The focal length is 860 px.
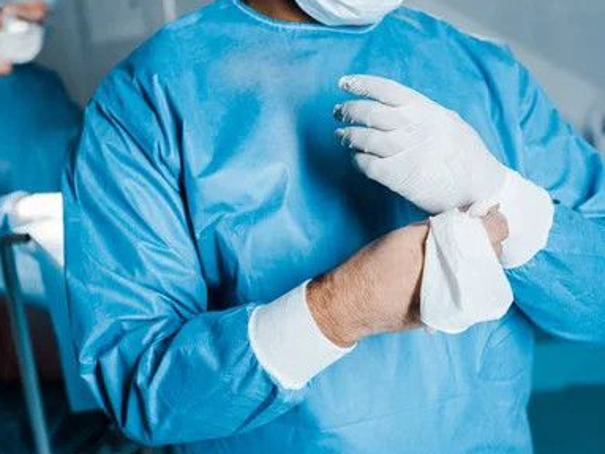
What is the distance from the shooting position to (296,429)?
96 cm

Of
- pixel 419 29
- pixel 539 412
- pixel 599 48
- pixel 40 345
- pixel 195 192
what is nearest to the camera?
pixel 195 192

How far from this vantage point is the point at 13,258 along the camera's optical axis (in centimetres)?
178

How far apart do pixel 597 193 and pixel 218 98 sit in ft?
1.53

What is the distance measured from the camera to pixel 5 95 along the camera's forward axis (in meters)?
2.58

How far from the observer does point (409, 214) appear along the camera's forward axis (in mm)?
1012

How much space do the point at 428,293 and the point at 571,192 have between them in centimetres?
35

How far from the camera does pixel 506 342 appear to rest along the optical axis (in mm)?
1034

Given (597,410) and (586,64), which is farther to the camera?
(586,64)

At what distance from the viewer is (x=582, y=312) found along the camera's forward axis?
3.14ft

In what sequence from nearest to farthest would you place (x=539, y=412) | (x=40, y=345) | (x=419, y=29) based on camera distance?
(x=419, y=29) → (x=40, y=345) → (x=539, y=412)

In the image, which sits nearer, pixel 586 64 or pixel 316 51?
pixel 316 51

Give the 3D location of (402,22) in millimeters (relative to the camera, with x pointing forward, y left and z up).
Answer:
(1112, -128, 263)

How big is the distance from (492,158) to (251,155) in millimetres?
260

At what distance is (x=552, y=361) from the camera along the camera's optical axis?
257cm

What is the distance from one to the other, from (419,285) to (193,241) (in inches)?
10.8

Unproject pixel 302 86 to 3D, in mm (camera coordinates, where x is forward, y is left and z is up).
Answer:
(1002, 0, 164)

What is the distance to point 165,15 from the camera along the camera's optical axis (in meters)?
3.48

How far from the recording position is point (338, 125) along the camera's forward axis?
1010mm

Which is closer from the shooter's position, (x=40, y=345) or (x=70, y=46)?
(x=40, y=345)

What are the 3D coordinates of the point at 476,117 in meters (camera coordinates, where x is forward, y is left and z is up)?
(1.04, -0.21, 0.13)

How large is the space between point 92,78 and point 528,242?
2955 mm

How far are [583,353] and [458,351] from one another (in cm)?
170
